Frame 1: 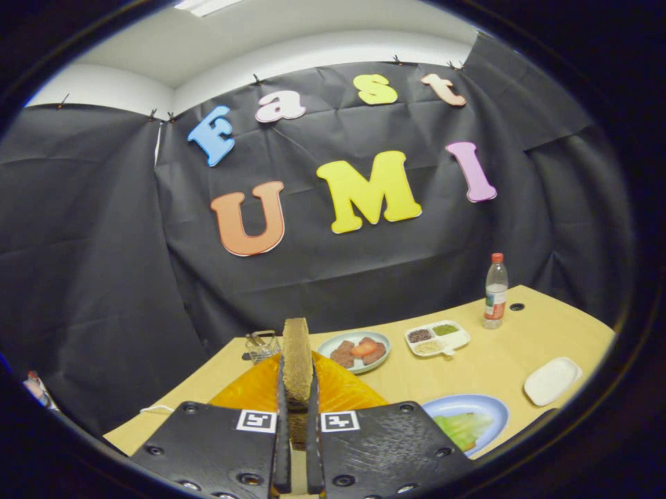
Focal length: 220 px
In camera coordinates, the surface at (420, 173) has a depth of 798mm.
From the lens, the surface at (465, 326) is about 545mm away.
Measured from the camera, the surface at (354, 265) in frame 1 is 835mm away.
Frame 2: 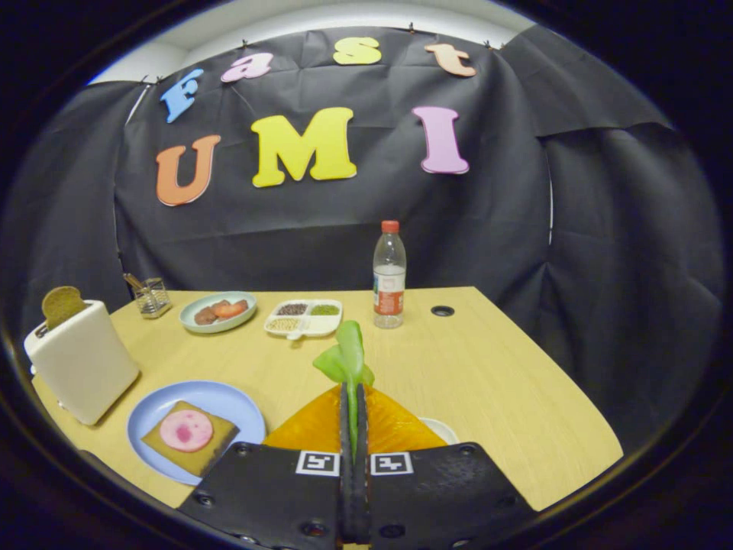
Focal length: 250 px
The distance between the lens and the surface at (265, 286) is 831mm.
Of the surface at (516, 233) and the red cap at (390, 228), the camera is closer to the red cap at (390, 228).
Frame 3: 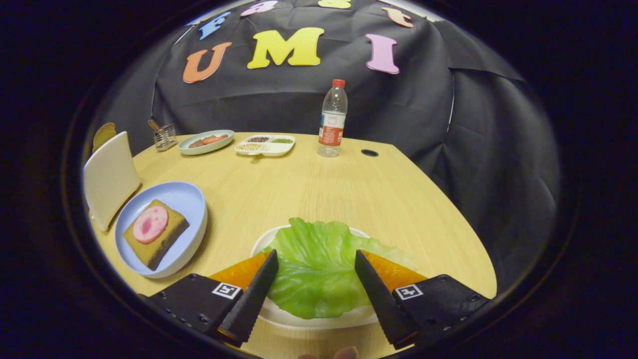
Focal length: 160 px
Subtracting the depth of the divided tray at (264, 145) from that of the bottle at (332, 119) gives -59mm.
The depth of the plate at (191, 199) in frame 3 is 208mm.
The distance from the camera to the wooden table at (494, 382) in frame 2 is 307mm.
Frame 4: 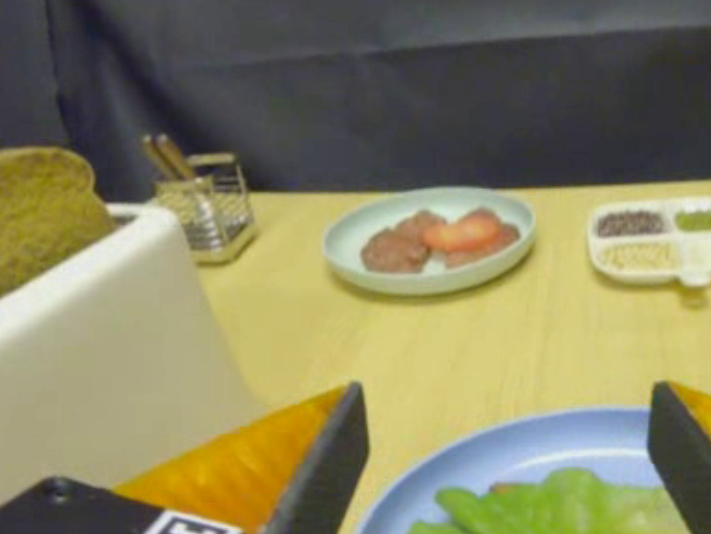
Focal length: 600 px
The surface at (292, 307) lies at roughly 527mm from the camera.
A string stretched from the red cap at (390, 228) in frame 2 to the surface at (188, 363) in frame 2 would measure 488mm.
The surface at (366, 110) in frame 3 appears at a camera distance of 672mm.
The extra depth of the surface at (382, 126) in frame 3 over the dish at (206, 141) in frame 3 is 289mm.
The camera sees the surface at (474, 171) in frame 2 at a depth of 709mm.
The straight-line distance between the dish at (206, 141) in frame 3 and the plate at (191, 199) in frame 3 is 335mm.
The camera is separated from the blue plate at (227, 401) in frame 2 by 253mm.
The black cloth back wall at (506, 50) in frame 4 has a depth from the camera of 729mm.
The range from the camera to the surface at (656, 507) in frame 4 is 221mm.
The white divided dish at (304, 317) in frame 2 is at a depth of 522mm.
